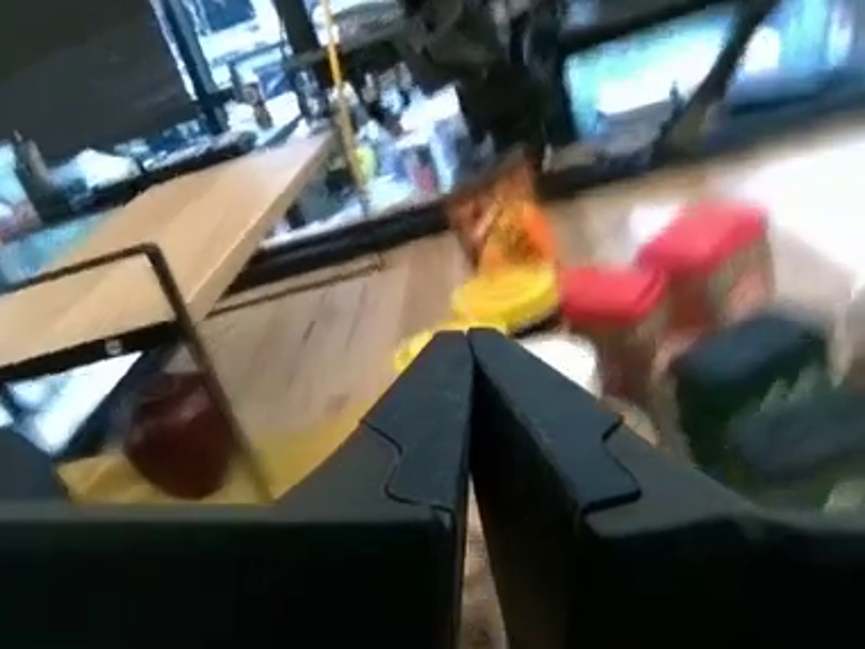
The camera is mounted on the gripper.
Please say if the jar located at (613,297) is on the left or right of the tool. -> right
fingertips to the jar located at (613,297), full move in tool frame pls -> 0.097 m right, 0.086 m down, 0.224 m forward
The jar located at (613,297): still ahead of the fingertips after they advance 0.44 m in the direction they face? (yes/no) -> no
